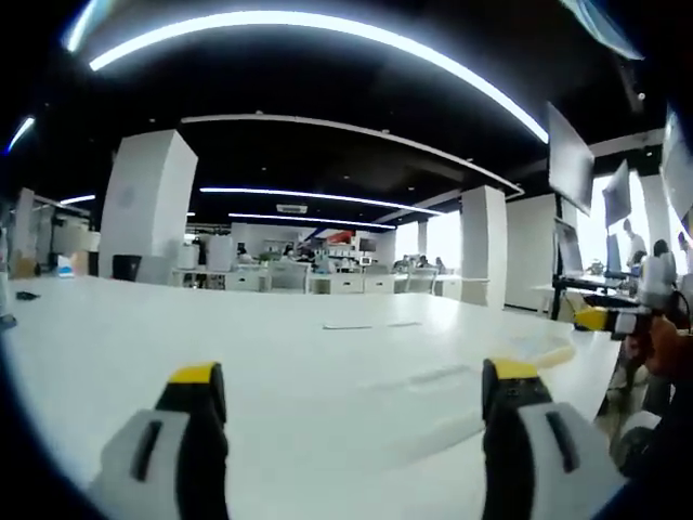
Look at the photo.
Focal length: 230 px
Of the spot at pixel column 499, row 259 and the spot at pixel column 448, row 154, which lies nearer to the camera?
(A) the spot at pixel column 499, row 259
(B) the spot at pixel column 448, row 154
B
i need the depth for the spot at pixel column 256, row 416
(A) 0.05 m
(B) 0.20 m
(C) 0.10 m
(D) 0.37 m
B
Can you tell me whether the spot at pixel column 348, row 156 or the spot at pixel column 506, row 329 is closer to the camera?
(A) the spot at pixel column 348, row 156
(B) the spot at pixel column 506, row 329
B
